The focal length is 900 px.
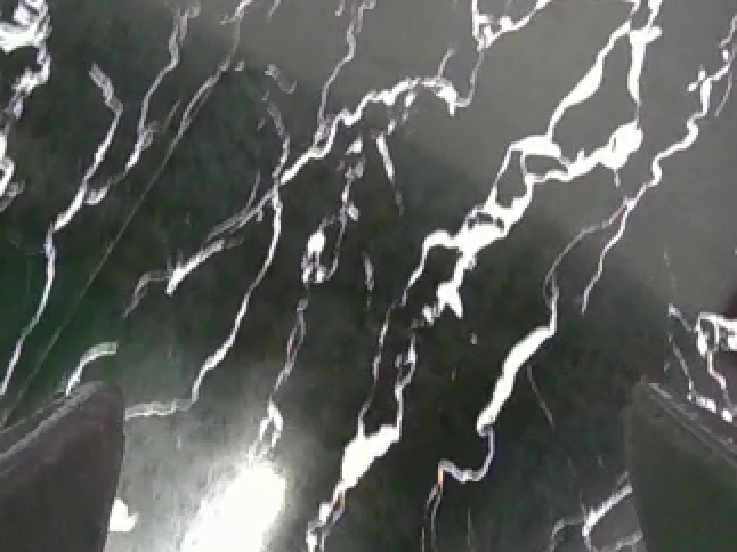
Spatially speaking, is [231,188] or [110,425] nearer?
[110,425]

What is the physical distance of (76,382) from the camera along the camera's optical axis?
1.134ft

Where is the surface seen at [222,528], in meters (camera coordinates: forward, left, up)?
(0.344, 0.056, -0.097)

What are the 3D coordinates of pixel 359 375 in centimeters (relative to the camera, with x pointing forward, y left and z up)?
(35.2, 0.4, -3.9)

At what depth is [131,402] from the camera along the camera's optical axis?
0.346 metres

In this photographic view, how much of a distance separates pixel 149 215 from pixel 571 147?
0.172m

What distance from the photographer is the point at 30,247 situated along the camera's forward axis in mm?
349

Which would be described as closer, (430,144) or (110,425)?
(110,425)

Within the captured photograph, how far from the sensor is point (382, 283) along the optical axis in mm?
355

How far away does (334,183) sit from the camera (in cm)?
35.8

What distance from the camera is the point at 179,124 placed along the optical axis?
356 millimetres

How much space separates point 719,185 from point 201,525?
0.249 m

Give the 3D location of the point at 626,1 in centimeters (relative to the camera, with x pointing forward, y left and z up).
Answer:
(37.1, -10.7, 11.4)

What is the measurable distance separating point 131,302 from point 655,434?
0.257 metres

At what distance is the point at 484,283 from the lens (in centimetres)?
35.8

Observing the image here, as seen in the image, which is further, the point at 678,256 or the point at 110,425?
the point at 678,256

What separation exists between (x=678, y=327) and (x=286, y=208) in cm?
16.6

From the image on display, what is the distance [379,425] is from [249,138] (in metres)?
0.125

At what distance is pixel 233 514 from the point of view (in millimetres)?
345

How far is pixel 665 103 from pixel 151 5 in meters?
0.213

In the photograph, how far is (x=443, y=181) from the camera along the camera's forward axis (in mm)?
360
